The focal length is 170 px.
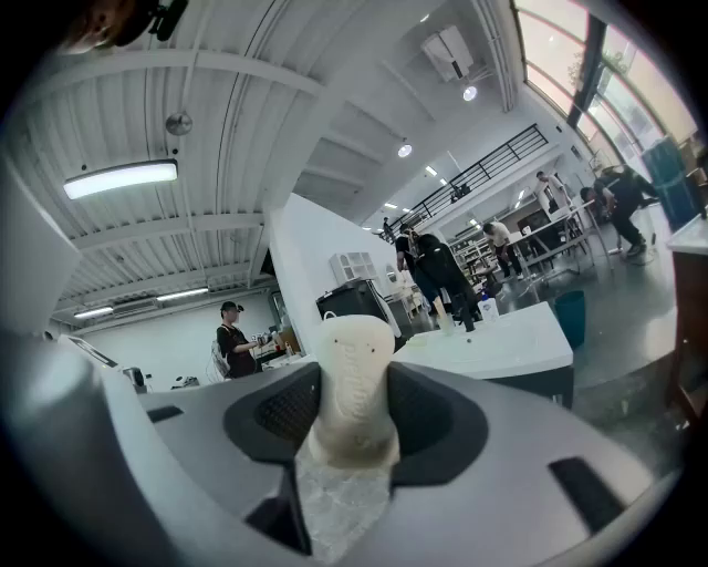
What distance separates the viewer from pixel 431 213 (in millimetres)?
5653

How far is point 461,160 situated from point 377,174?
126.75 inches

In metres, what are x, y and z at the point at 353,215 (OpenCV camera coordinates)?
(-0.018, -3.056, 7.436)

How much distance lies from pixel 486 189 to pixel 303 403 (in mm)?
6346

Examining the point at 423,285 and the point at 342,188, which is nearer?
the point at 423,285

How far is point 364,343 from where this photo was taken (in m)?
0.093

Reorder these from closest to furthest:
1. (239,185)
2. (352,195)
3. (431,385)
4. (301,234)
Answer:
(431,385), (239,185), (301,234), (352,195)

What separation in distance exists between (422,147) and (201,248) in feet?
22.542

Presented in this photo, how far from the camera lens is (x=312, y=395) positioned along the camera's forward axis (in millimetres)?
84

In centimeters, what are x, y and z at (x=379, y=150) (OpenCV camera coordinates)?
(95.7, -479.7, 514.6)

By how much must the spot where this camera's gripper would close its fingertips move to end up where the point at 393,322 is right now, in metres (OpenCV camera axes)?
(0.461, 0.427, 1.753)

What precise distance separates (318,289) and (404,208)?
18.801ft

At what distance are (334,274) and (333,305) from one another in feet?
5.208

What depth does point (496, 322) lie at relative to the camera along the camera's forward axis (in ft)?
1.798

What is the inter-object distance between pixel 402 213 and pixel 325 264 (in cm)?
523.7

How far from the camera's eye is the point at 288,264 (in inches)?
70.15

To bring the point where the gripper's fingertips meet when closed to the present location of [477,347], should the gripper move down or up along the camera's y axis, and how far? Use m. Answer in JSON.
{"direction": "down", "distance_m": 0.179}

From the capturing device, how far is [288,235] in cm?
187.2

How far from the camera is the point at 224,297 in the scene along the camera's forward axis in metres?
3.707

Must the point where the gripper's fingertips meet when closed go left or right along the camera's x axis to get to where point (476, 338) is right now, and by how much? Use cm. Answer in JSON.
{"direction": "right", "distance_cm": 49.0}

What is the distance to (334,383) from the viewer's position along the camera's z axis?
3.46 inches

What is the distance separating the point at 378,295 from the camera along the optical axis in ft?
6.184

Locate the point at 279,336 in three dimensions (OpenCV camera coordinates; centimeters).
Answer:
(-113.7, 83.9, 235.6)

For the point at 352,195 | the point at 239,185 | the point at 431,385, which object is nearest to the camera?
the point at 431,385

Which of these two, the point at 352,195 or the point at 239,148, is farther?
the point at 352,195

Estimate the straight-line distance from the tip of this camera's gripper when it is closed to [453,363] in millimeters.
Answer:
537

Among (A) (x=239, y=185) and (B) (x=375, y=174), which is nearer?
(A) (x=239, y=185)
